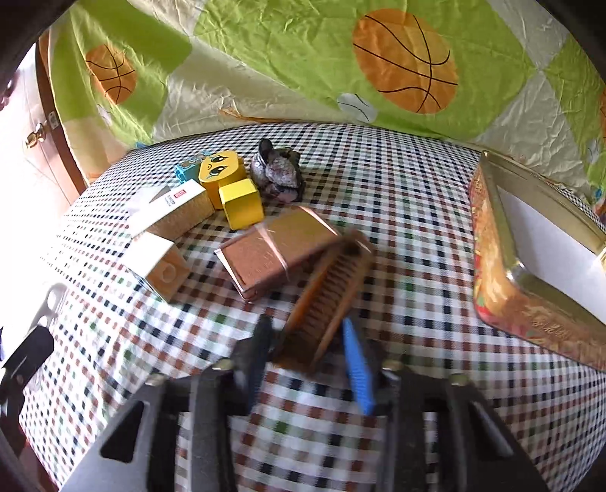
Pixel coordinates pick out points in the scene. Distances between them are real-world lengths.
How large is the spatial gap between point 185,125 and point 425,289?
44.2 cm

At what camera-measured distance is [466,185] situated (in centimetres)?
22.5

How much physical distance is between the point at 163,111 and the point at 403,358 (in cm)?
49.3

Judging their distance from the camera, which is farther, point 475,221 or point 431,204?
point 431,204

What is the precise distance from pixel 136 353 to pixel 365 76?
388 millimetres

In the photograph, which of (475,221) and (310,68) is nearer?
(475,221)

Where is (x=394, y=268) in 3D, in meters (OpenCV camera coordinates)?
(0.062, 0.005, 0.153)

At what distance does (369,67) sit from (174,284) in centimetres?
33.8

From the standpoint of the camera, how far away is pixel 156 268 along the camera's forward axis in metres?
0.125

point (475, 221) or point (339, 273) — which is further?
point (475, 221)

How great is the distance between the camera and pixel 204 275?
155mm

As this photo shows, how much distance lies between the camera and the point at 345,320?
0.117 metres

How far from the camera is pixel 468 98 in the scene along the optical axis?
0.710 feet

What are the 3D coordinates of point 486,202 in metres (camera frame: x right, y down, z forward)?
(0.150, -0.049, 0.147)

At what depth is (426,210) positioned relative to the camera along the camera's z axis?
0.194 meters

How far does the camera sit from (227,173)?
0.183 meters

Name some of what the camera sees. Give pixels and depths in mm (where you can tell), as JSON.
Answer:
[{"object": "brown wooden comb", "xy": [329, 291], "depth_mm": 130}, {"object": "gold tin", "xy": [527, 276]}, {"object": "copper-coloured box", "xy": [276, 249], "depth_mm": 140}]

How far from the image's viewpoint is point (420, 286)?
14.3 centimetres
